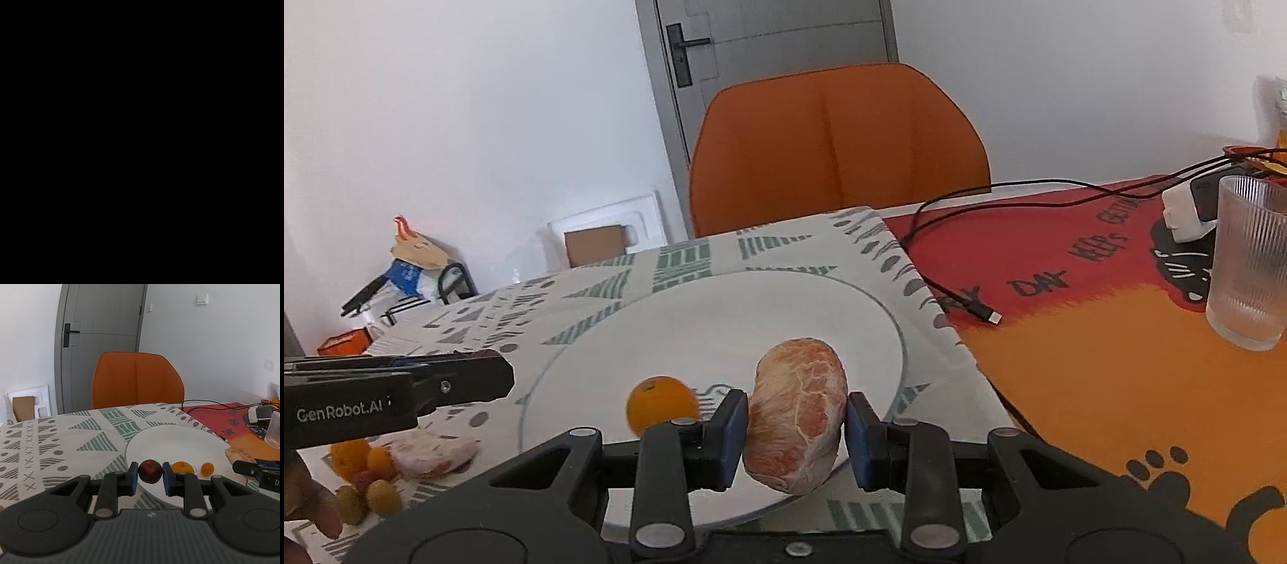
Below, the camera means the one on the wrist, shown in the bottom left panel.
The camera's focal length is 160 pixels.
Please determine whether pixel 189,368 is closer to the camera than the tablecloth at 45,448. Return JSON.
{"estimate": false}
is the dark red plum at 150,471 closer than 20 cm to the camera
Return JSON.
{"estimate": true}
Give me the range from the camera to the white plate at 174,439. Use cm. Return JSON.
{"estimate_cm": 31.6}
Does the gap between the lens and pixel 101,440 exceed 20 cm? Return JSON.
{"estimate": true}
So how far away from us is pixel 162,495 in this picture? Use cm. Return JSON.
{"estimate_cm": 19.1}
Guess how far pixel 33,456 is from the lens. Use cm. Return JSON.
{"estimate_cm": 24.9}
